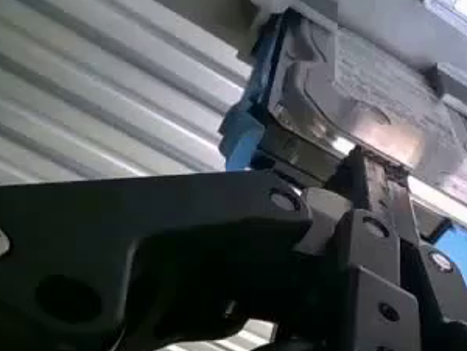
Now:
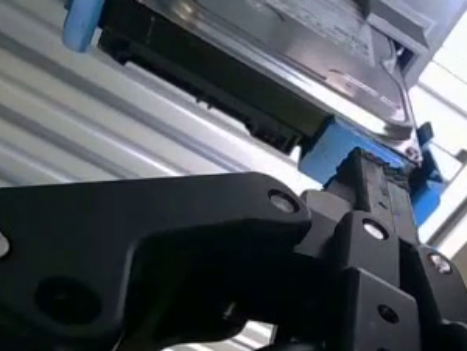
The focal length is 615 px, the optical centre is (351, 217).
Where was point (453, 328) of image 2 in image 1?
on the gripper
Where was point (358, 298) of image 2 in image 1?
on the gripper
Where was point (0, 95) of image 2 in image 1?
[82, 157]
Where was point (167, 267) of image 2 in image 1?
on the gripper
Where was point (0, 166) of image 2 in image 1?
hidden
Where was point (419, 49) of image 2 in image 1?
out of view
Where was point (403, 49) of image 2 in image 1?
out of view
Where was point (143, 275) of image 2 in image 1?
on the gripper
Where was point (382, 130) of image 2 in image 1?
out of view
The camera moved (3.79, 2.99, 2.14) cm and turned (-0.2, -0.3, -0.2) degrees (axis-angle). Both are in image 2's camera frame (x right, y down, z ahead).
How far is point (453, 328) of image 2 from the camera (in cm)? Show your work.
Same point in image 1: it moves with the camera, so can't triangulate
Estimated depth ≈ 9.8 cm
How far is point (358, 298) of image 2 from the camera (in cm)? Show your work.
Same point in image 1: it moves with the camera, so can't triangulate
Estimated depth ≈ 9.0 cm
